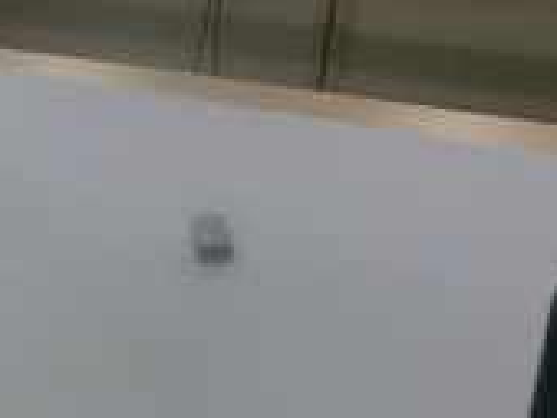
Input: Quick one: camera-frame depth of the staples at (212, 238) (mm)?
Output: about 280 mm
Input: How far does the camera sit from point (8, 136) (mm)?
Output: about 355 mm
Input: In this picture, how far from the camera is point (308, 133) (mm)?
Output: about 394 mm
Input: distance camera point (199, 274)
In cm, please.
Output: about 26.8 cm
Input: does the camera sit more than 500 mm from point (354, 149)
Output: no
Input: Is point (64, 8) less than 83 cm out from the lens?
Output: no
